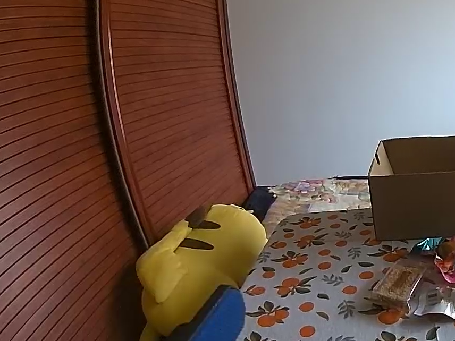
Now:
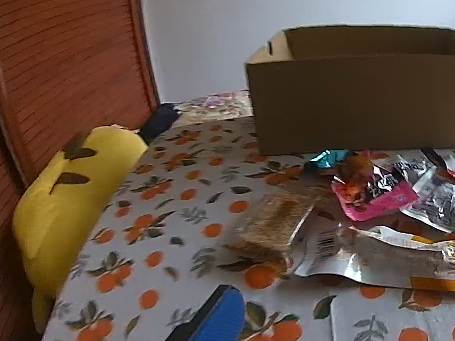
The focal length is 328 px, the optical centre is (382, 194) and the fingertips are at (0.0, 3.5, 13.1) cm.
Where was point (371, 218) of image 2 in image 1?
out of view
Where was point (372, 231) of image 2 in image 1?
out of view
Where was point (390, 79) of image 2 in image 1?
out of view
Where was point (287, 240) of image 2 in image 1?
[408, 295]
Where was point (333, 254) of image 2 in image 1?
[437, 303]
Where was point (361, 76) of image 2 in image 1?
[448, 186]
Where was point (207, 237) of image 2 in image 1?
[347, 294]
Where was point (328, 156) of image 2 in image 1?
[428, 242]
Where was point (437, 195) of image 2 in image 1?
out of view
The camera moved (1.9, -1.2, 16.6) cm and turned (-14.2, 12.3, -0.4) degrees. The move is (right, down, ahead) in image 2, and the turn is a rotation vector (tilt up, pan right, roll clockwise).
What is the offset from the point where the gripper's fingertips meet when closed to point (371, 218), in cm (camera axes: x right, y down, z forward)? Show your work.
In image 1: out of view, so can't triangulate
Depth ≈ 27.9 cm
Right of the camera = (x - centre x) × depth / focal length = (371 - 382) × 27.9 / 328 = -0.9 cm
Down from the camera = (y - centre y) × depth / focal length = (218 - 194) × 27.9 / 328 = 2.0 cm
Offset = (right, down, depth) - fingertips = (-0.9, 2.0, 27.9) - (0.0, 3.5, 13.1) = (-0.9, -1.5, 14.8) cm
Would closing now pinch that exact spot? no
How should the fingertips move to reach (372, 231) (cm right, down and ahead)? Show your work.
In image 1: out of view, so can't triangulate
Depth ≈ 27.4 cm
Right of the camera = (x - centre x) × depth / focal length = (372 - 382) × 27.4 / 328 = -0.8 cm
Down from the camera = (y - centre y) × depth / focal length = (231 - 194) × 27.4 / 328 = 3.1 cm
Offset = (right, down, depth) - fingertips = (-0.8, 3.1, 27.4) - (0.0, 3.5, 13.1) = (-0.8, -0.4, 14.3) cm
Would closing now pinch that exact spot? no
